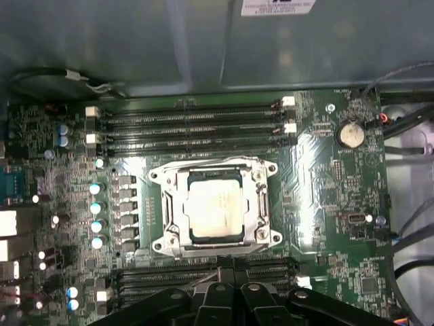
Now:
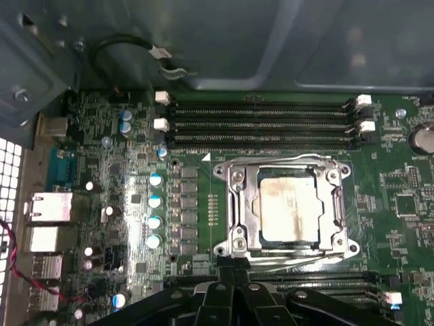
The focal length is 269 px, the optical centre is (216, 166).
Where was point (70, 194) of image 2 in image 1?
[15, 211]
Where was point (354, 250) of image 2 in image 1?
[278, 239]
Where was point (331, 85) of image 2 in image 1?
[260, 86]
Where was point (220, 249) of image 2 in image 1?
[157, 245]
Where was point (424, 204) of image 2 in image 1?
[345, 195]
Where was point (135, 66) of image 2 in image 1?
[59, 86]
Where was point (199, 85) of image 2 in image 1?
[131, 93]
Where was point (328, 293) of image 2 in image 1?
[252, 277]
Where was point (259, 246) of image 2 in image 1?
[190, 242]
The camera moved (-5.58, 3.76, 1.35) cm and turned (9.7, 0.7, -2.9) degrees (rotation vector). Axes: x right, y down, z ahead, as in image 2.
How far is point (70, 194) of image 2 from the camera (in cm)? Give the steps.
In image 1: (15, 211)
Lens distortion: small
Without the rotation = (15, 211) rotated by (-9.7, -0.7, 2.9) degrees = (-2, 249)
Disparity in x = -2 - 70 = -72 px
Pixels from centre = -2 - 216 = -218 px
Depth = (focal length × move right - pixels from centre × move ahead) / disparity = (269 × (-5.58) - (-218) × 1.35) / (-72) = (-1501.02 - (-294.3)) / (-72) = -1206.72 / (-72) = 16.8 cm
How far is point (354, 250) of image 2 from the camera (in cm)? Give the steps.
In image 1: (278, 239)
Lens distortion: small
Without the rotation = (278, 239) rotated by (-9.7, -0.7, 2.9) degrees = (273, 294)
Disparity in x = 273 - 354 = -81 px
Pixels from centre = 273 - 216 = 57 px
Depth = (focal length × move right - pixels from centre × move ahead) / disparity = (269 × (-5.58) - 57 × 1.35) / (-81) = (-1501.02 - 76.95) / (-81) = -1577.97 / (-81) = 19.5 cm
